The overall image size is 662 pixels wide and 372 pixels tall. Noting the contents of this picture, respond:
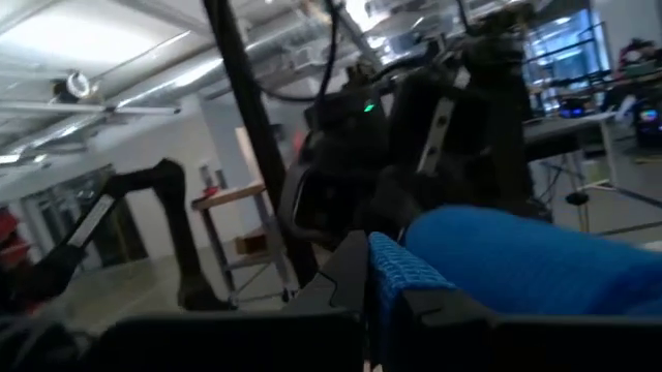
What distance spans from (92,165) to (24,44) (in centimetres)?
234.1

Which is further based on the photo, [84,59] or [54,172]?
[54,172]

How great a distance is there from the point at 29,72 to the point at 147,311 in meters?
2.891

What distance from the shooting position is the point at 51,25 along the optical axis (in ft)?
10.223

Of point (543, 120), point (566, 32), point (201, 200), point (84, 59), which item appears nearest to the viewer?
point (543, 120)

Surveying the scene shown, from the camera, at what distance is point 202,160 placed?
16.652ft

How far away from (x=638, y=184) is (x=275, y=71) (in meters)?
4.357

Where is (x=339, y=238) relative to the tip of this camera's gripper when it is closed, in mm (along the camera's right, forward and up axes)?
(-6, 126, -17)

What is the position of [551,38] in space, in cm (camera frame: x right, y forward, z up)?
(279.4, 424.4, 191.1)

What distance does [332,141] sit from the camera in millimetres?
232

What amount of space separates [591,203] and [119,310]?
15.535 ft

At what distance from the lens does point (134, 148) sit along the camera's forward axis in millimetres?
5106

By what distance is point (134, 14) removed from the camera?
3.360 m

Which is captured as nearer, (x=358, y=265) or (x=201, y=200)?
(x=358, y=265)

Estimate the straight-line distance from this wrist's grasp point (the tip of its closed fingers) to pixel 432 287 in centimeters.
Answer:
4.3

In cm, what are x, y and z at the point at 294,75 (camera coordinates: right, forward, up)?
(-58.3, 490.1, 163.7)

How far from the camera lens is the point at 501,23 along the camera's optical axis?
3.410 ft

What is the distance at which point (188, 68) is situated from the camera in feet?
14.689

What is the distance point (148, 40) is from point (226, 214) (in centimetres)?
223.8

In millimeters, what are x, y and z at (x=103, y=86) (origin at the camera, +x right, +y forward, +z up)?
(-3065, 4407, 1350)

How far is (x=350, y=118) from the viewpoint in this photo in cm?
27.9

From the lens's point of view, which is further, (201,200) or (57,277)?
(201,200)

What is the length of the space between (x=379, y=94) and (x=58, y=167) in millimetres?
6514

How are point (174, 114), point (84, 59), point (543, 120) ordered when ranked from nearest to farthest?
point (543, 120)
point (84, 59)
point (174, 114)

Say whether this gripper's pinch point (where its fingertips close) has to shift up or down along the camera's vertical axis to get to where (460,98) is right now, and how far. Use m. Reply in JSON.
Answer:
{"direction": "up", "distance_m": 0.074}

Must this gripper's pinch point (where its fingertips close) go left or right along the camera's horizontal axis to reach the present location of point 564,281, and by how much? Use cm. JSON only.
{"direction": "right", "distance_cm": 3.7}

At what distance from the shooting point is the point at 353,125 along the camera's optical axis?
279 millimetres
